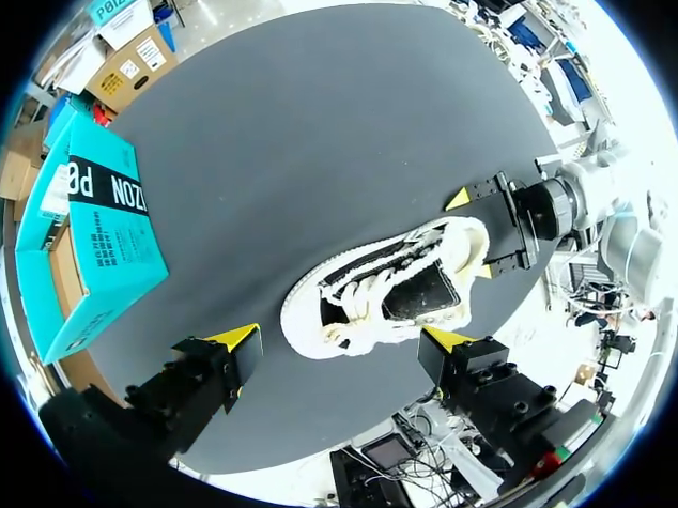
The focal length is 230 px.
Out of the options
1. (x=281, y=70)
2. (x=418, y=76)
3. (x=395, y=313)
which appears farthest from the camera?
(x=418, y=76)

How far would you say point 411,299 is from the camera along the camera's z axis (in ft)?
0.582

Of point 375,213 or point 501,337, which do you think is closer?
point 375,213

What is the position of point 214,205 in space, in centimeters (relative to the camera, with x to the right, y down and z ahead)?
(-15.1, -5.8, 24.0)

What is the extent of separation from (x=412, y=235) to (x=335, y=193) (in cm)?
10.1

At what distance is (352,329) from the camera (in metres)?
0.185

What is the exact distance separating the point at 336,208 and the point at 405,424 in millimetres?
1216

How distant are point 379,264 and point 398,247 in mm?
30

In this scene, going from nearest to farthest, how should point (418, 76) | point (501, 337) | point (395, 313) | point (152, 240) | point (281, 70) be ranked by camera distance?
point (395, 313) < point (152, 240) < point (281, 70) < point (418, 76) < point (501, 337)

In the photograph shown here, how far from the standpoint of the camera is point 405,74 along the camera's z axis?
0.880ft

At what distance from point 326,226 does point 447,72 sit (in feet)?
1.221

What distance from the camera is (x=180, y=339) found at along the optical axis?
23.6cm

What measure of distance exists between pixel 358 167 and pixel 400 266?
0.142m

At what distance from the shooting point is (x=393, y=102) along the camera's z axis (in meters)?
0.266

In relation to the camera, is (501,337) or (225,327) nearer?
(225,327)

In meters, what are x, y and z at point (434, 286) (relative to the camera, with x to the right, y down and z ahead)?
(0.076, 0.026, 0.167)

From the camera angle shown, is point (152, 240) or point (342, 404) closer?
point (152, 240)

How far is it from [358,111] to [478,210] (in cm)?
22.3

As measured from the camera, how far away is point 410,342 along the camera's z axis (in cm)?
27.7

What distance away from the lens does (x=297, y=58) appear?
0.246m

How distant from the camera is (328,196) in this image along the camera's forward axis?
25.8cm

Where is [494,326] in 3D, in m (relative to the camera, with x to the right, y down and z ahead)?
(0.259, 0.123, 0.299)

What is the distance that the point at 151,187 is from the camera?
8.85 inches
